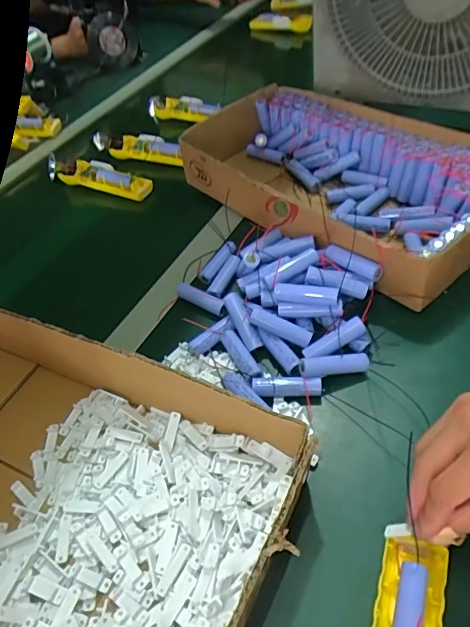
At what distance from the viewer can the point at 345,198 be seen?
63.8cm

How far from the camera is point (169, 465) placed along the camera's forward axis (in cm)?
40.6

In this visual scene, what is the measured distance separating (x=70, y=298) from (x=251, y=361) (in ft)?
1.548

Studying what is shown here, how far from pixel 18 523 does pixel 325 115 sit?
0.632 metres

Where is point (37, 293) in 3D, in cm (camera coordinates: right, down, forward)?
(-35.0, -3.5, 83.8)

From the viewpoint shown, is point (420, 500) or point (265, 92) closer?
point (420, 500)

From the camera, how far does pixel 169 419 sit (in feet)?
1.414

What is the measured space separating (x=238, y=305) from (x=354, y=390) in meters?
0.144

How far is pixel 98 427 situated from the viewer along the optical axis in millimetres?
443

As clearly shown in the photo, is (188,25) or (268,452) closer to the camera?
(268,452)

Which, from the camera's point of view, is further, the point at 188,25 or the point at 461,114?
the point at 188,25

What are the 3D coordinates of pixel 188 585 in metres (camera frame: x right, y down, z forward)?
(-0.033, 0.190, 0.333)

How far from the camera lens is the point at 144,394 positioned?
44.5cm

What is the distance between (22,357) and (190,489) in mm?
261

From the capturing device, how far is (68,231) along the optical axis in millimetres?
826

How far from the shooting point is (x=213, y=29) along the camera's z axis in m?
1.289

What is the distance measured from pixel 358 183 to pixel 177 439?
1.441 ft

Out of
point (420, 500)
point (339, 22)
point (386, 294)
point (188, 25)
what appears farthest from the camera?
point (188, 25)

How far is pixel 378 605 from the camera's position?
1.049 ft

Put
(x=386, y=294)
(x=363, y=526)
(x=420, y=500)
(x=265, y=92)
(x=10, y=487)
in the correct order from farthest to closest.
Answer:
(x=265, y=92), (x=386, y=294), (x=10, y=487), (x=363, y=526), (x=420, y=500)

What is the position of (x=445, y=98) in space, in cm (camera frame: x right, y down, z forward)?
(30.5, -31.0, 68.7)

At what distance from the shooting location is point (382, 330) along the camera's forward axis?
0.498 m

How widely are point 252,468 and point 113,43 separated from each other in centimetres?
109.4
